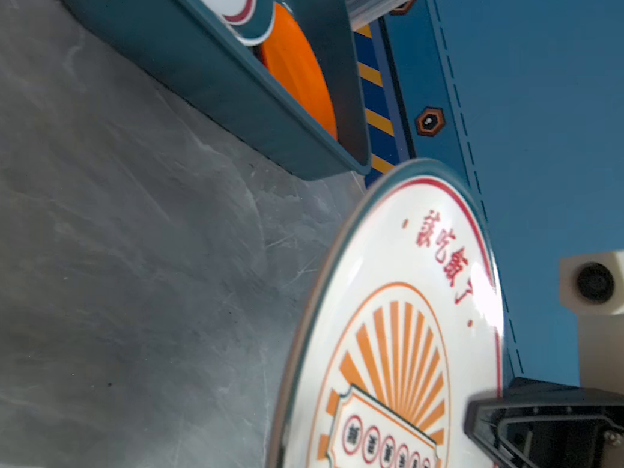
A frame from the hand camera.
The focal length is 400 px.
Operator: What distance separates the point at (x=354, y=6) from the camera? A rough figure will do. Tell me briefly.
Robot: Somewhere near 30 inches.
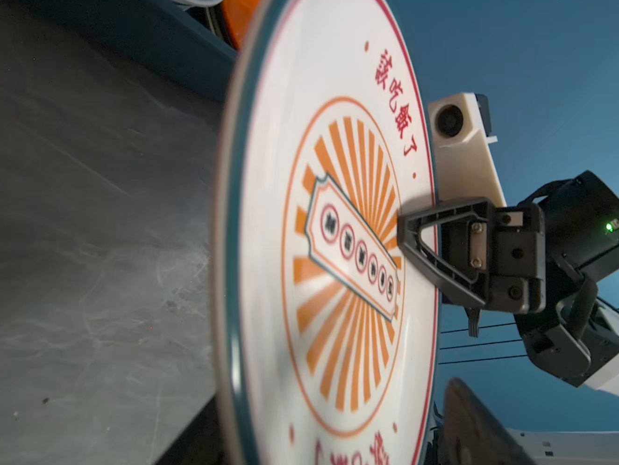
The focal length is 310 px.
Operator: What distance separates the point at (x=20, y=362) from the camera? A rough figure will do. Tell me briefly.
Robot: Somewhere near 6 inches.
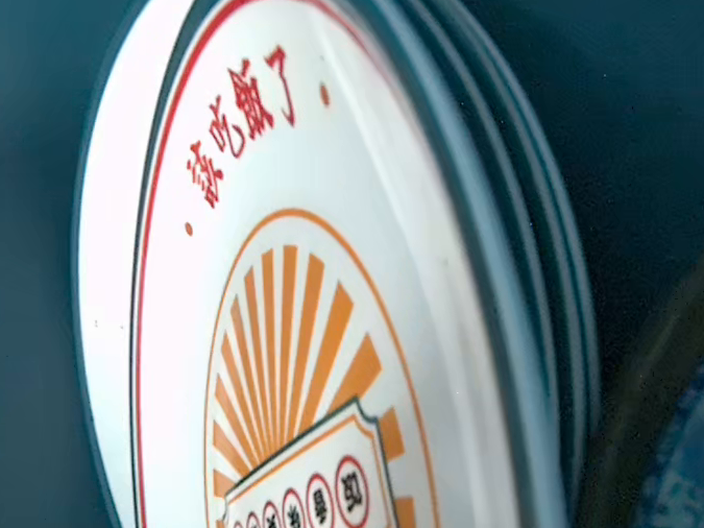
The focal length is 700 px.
Operator: What distance separates the point at (x=405, y=331) from the camera? A rough figure will do. Tell me briefly.
Robot: Somewhere near 4 inches.
